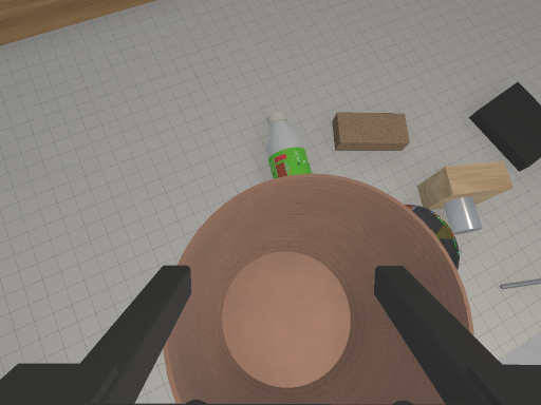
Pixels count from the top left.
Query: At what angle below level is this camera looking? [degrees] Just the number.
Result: 72
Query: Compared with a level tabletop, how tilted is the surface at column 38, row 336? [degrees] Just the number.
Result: 0
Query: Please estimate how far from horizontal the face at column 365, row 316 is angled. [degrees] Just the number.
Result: 72
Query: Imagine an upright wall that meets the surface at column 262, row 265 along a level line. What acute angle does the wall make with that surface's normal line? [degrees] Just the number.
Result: 0
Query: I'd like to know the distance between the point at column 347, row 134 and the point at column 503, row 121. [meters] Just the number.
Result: 0.270
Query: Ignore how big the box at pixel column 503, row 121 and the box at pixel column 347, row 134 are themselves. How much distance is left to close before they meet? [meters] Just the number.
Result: 0.130
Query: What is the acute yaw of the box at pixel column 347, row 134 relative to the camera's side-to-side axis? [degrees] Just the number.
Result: 2
